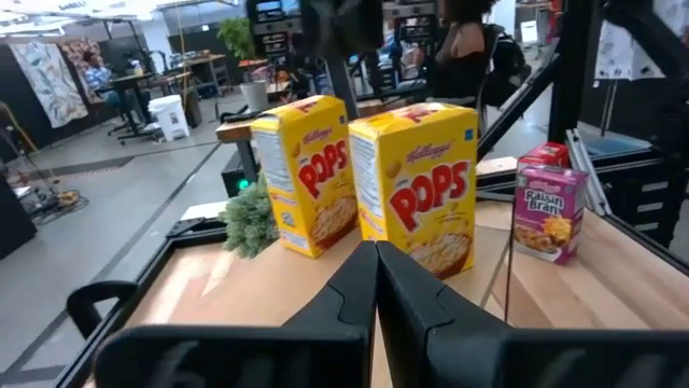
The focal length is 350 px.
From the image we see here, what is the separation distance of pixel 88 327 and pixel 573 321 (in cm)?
65.1

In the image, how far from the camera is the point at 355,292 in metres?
0.070

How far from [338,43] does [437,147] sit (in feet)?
0.500

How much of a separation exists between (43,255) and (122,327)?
2870mm

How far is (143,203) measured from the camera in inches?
127.47

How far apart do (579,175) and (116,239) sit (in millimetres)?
3038

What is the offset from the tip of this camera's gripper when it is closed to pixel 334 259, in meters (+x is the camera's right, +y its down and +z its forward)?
(-0.021, 0.035, 0.193)

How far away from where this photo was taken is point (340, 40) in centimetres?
30.3

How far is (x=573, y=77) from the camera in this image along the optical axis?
22.08 inches

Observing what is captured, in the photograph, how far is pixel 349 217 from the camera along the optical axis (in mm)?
328

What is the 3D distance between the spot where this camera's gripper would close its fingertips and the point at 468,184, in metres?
0.149

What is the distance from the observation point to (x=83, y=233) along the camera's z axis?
282.3 cm

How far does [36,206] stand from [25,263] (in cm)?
98.8

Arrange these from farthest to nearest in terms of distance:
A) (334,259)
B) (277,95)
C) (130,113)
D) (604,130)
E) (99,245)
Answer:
(130,113) → (604,130) → (99,245) → (277,95) → (334,259)

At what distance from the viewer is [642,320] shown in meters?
0.370

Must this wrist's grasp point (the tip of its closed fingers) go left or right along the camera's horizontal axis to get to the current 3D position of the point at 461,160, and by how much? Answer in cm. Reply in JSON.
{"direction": "right", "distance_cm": 6.4}

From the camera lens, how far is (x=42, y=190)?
11.871ft

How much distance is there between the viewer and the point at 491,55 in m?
1.731

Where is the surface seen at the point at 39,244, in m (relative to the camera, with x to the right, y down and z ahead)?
(-2.474, 0.378, 2.776)

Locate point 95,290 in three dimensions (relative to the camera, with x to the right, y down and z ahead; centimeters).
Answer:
(-36.5, 13.5, 50.0)

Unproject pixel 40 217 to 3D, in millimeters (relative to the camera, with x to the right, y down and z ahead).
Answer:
(-2865, 188, 3225)

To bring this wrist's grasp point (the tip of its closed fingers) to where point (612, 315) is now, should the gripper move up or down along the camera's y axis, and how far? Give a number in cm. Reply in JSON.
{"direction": "down", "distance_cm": 11.2}

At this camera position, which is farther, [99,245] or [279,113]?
[99,245]

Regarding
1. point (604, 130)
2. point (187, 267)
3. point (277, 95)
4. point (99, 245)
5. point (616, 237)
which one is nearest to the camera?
point (616, 237)

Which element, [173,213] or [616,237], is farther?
[173,213]

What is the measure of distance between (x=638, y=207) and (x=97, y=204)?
4034mm
